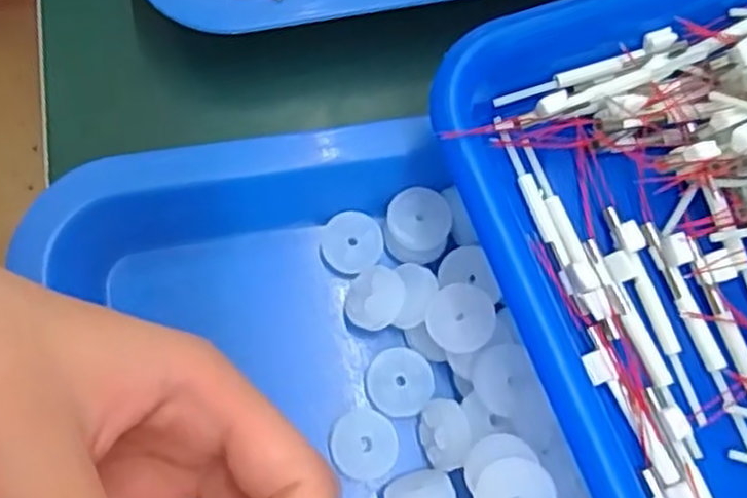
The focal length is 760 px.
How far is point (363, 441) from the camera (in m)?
0.24
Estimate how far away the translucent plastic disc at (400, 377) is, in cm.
24.5
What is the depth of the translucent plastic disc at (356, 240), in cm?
26.2
